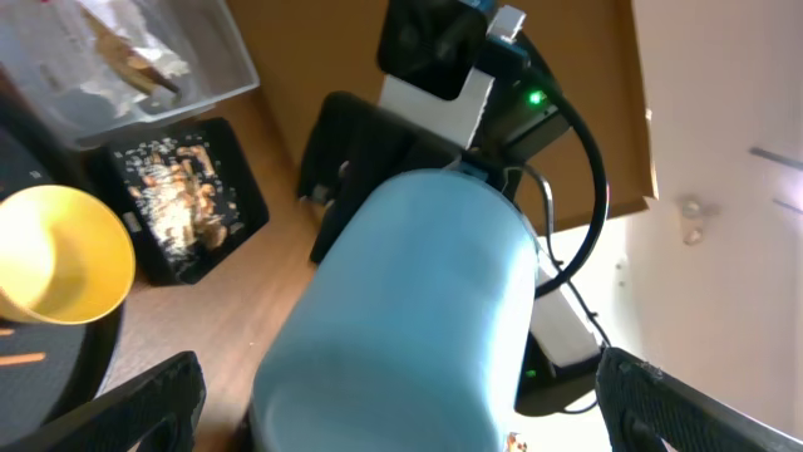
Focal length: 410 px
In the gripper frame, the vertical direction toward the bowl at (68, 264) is down.
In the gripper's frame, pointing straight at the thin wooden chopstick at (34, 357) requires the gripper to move down.
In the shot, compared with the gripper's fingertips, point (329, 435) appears lower.
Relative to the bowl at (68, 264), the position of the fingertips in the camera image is lower.
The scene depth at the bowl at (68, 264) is 37.7 cm.
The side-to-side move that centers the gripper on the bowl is 31.2 cm left.
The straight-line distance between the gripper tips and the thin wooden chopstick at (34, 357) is 39.5 cm.
